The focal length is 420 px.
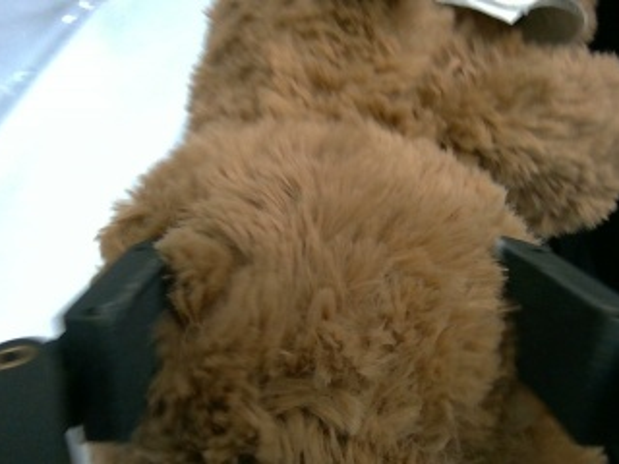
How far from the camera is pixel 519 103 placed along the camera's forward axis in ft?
0.392

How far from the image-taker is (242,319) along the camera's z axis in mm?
78

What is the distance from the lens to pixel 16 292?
0.191 m

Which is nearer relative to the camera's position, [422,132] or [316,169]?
[316,169]

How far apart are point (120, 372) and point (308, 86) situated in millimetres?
92

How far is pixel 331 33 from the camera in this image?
0.421ft

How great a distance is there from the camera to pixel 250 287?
0.261 feet

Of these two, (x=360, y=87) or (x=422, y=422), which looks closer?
(x=422, y=422)

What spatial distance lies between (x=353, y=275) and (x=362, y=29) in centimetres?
8.6

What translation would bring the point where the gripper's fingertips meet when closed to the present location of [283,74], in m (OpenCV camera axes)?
(-0.013, -0.054, 0.009)

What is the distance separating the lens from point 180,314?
80 mm

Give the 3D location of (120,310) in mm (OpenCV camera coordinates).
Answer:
(-29, 12, 62)

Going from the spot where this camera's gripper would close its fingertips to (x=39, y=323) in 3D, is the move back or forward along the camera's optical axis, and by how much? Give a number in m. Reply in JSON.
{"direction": "forward", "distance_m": 0.071}

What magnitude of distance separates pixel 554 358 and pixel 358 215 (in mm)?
43

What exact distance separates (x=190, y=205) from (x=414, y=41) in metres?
0.087

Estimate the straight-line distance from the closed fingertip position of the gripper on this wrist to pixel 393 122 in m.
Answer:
0.043

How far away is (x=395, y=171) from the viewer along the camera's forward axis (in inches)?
3.64

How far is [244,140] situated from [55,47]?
0.250m

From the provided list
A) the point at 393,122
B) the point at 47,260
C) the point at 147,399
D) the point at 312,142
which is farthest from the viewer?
the point at 47,260

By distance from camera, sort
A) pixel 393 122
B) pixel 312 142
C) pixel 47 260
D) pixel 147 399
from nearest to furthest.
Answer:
1. pixel 147 399
2. pixel 312 142
3. pixel 393 122
4. pixel 47 260

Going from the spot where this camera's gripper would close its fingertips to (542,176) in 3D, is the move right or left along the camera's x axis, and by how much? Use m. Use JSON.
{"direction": "right", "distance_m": 0.060}

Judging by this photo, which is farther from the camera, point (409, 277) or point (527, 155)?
point (527, 155)

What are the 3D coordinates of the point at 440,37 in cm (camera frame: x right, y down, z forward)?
(4.0, -6.0, 13.1)

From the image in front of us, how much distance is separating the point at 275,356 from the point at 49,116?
0.239 meters

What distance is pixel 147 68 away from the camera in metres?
0.266

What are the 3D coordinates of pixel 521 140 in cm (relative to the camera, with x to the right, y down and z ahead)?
(5.7, -2.5, 11.6)

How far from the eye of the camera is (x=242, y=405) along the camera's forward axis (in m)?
0.074
